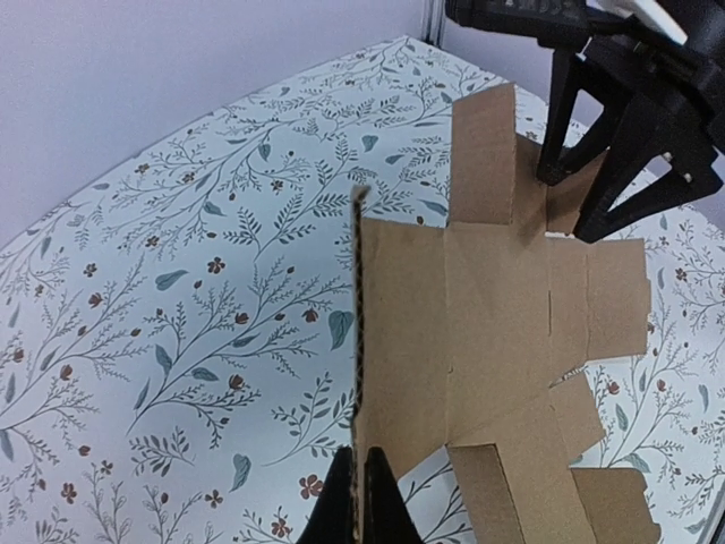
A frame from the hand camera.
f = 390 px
Depth comparison of point column 170, row 360 and the paper box @ column 499, row 329: the farther is point column 170, row 360.
Of point column 428, row 203 and point column 272, row 73, the shallower in depth is point column 428, row 203.
As for point column 438, row 170 and point column 310, row 303, the farther away is point column 438, row 170.
Looking through the camera, point column 316, row 384 is about 27 cm away.
From where the picture was taken, point column 255, row 223 is about 35 cm away.
